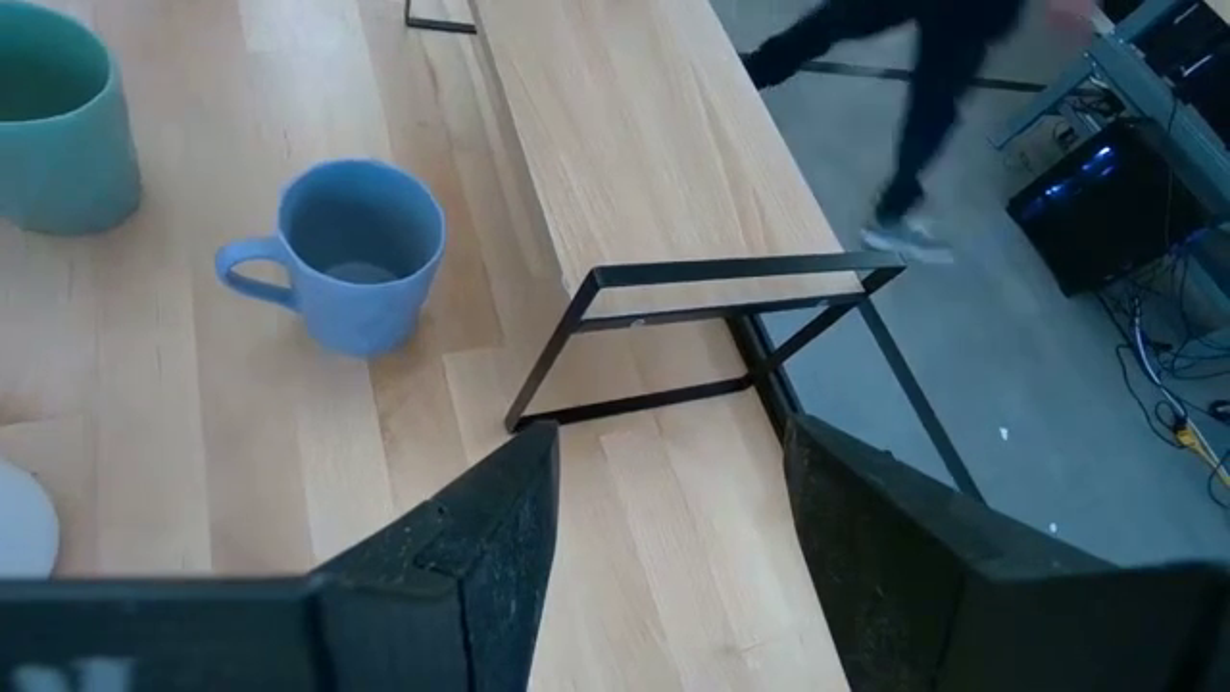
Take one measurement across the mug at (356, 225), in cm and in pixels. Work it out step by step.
Physical size: about 9.8 cm
Endpoints: (301, 313), (392, 168)
Size in the image = sqrt((392 - 301)^2 + (313 - 168)^2) = 171 px
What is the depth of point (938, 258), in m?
2.329
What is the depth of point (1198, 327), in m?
2.560
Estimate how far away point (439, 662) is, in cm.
5.3
